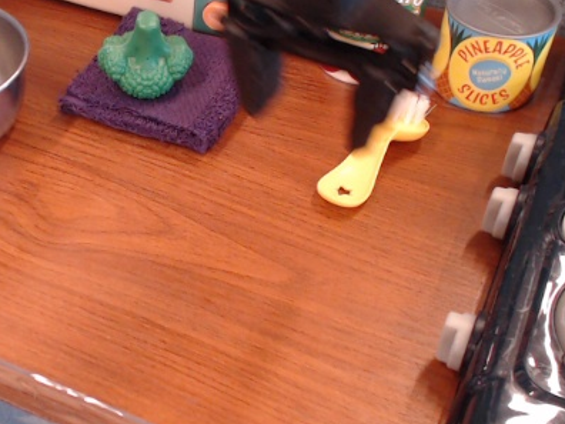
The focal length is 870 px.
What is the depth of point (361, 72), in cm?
36.0
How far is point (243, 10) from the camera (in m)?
0.39
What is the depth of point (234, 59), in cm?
39.7
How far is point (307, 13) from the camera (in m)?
0.36
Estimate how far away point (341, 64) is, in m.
0.38
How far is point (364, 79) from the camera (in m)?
0.36
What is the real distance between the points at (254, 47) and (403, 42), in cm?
7.1
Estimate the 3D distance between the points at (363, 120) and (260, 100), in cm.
5.9
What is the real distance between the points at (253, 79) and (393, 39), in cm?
7.5
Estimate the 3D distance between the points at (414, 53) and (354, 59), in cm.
2.7
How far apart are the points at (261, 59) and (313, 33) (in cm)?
3.0
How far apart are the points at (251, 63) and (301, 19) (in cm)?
4.1
